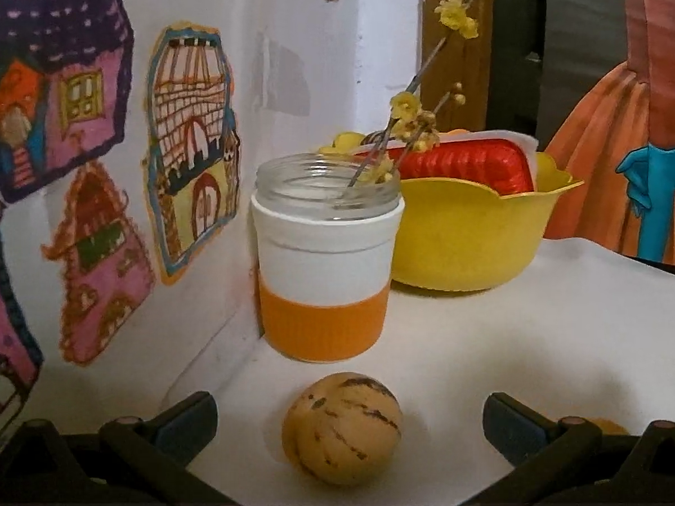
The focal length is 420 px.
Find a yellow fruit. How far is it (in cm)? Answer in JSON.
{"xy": [341, 434], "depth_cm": 15.0}
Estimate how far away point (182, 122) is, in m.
0.148
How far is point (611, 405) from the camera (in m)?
0.213
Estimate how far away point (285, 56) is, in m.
0.237
